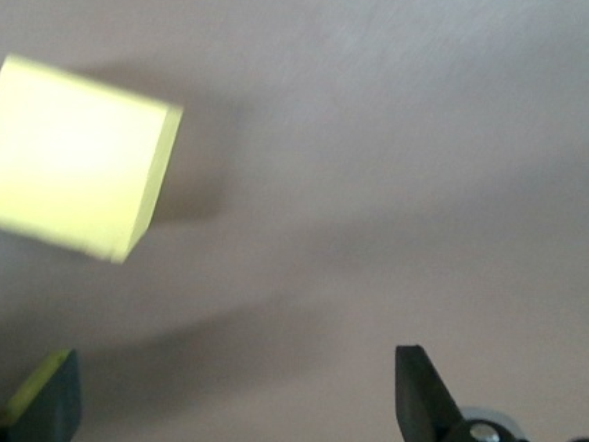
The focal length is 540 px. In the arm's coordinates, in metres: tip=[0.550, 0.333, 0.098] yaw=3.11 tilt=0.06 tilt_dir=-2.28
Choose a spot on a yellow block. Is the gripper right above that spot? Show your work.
Yellow block: pixel (75, 148)
Going straight down, the gripper lands at: (243, 264)
Gap right in the picture ≈ -0.063 m
Gap up in the picture ≈ 0.061 m
Picture right, in the arm's axes = (cos(yaw), sin(yaw)) = (cos(3.11), sin(3.11)) = (-1.000, 0.032)
Picture up, in the arm's axes = (-sin(yaw), cos(yaw)) = (-0.032, -1.000)
Move = gap right × picture right + gap up × picture up = -0.063 × (-1.000, 0.032) + 0.061 × (-0.032, -1.000) = (0.061, -0.063) m
Goal = tip + move = (0.550, 0.333) + (0.061, -0.063) = (0.611, 0.270) m
Length of the move = √(0.061² + (-0.063)²) = 0.088 m
Lined up (within 0.02 m)? 0.088 ≥ 0.02, so no
